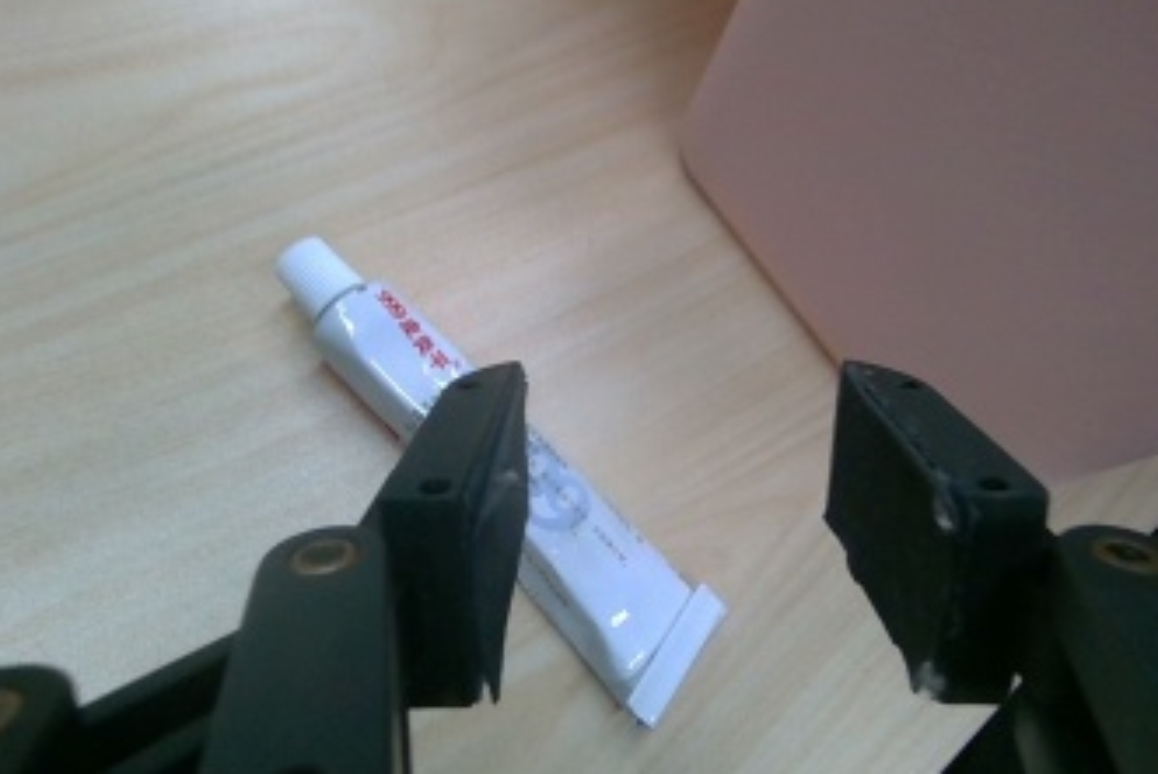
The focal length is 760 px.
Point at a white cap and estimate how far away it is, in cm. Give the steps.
Position in the image: (313, 271)
Edges: (292, 290), (336, 256)
Span in the image = sqrt((336 - 292)^2 + (290 - 256)^2) = 56 px
True span: about 1.3 cm
Distance from the camera = focal length * true span / span in the image = 760 * 1.3 / 56 = 17.6 cm
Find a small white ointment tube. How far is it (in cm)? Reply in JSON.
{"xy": [638, 621], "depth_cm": 16.6}
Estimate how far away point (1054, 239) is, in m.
0.150
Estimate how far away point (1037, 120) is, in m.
0.141
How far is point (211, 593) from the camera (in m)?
0.155
